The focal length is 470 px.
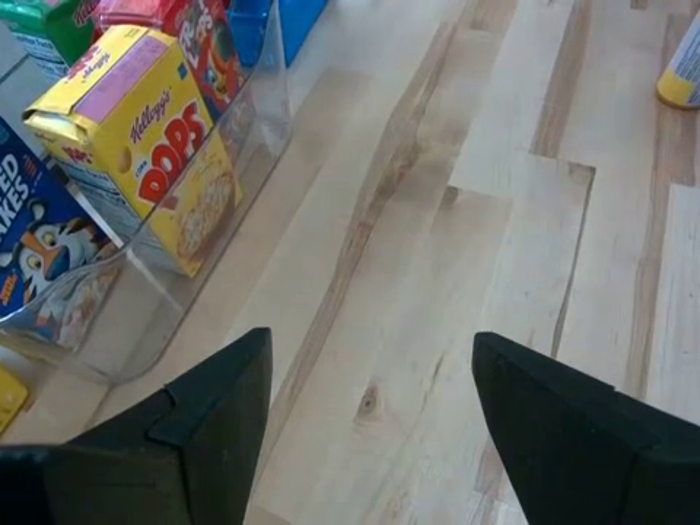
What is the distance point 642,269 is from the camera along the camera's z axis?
0.28 metres

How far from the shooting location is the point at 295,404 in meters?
0.25

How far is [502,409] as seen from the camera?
0.09 meters

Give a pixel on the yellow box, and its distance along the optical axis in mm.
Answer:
[159,146], 234 mm

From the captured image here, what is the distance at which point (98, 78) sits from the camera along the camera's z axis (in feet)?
0.67

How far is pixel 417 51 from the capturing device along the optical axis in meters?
0.40

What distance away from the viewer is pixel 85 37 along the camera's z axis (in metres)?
0.28

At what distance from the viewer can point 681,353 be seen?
0.25 metres

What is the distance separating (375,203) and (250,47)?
0.17 metres

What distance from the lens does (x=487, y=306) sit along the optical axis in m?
0.27

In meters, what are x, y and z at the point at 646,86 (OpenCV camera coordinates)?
(0.216, -0.128, 0.352)

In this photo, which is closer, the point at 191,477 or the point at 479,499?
the point at 191,477

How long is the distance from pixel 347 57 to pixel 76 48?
0.21m

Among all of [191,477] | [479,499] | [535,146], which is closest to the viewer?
[191,477]

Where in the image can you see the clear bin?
(172, 277)

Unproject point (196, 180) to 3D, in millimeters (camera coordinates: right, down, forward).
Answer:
(-88, -47, 266)

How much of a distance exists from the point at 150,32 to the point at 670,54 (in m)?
0.37

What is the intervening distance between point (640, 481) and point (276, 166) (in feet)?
1.04

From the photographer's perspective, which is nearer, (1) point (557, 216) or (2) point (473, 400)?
(2) point (473, 400)
